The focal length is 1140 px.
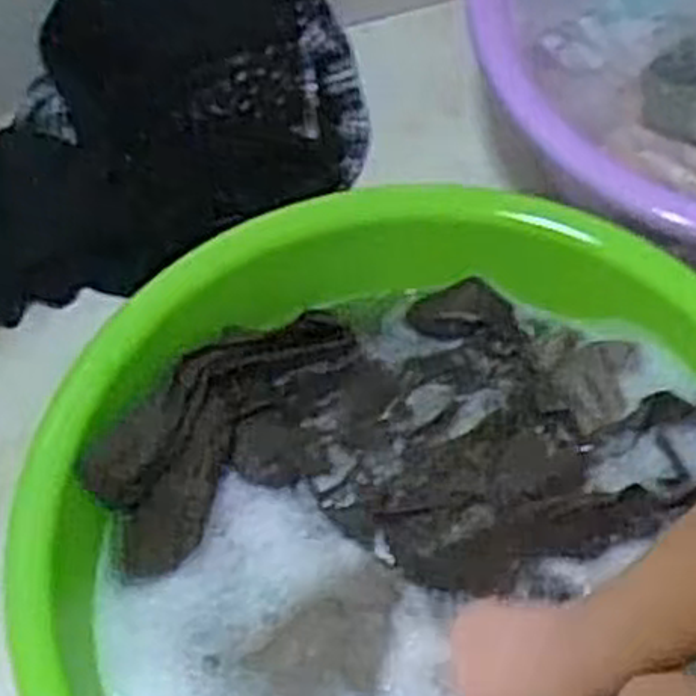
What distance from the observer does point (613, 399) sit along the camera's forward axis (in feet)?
2.23

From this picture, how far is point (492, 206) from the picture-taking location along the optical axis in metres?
0.70

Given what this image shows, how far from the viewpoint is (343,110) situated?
88.1 centimetres

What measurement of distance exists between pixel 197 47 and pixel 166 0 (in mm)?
37

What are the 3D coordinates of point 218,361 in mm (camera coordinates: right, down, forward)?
(-78, 8, 687)

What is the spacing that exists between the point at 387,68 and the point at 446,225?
0.25 metres

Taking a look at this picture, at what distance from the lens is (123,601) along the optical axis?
2.111 feet

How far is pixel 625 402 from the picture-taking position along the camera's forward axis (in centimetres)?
67.6

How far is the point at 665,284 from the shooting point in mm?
679

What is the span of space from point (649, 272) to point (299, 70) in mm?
321

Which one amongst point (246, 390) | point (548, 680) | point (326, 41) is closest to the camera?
point (548, 680)

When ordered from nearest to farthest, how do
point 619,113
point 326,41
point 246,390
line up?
point 246,390
point 619,113
point 326,41

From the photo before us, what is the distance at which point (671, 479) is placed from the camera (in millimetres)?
648

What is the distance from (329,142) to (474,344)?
237 mm

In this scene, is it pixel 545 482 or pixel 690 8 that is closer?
pixel 545 482

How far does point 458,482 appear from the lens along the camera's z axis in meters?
0.66

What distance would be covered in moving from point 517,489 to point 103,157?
409mm

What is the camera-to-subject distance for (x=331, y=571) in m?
0.66

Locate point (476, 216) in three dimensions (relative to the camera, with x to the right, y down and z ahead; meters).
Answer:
(0.079, -0.080, 0.706)

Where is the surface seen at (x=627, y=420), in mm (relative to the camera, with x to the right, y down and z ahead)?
(164, 43, 670)

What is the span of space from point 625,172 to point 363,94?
24.7 cm

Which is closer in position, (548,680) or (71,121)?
(548,680)

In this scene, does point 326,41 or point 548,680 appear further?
point 326,41
